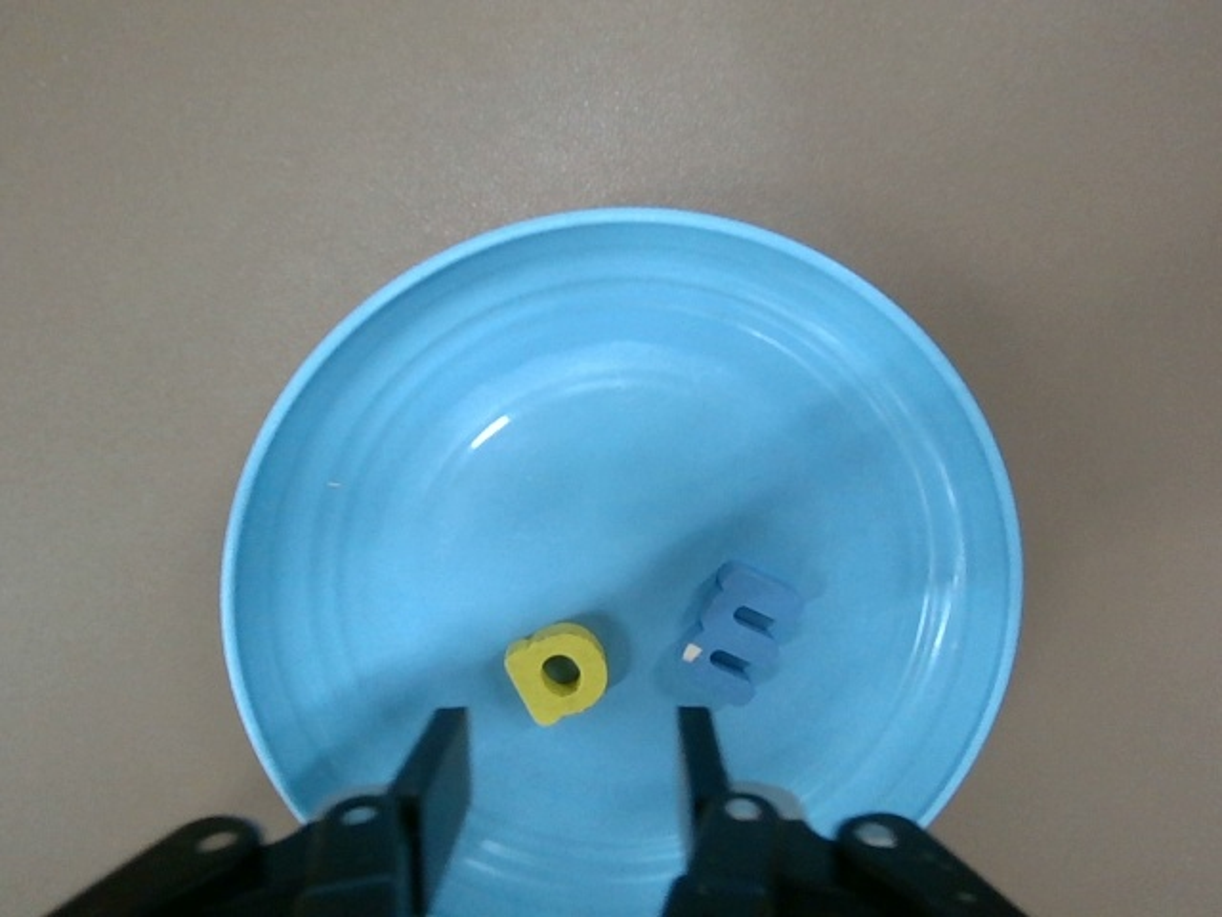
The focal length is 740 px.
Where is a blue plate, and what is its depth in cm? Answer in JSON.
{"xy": [596, 405], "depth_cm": 19.4}
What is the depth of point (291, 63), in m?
0.181
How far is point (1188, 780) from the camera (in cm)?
22.9
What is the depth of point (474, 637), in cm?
20.2
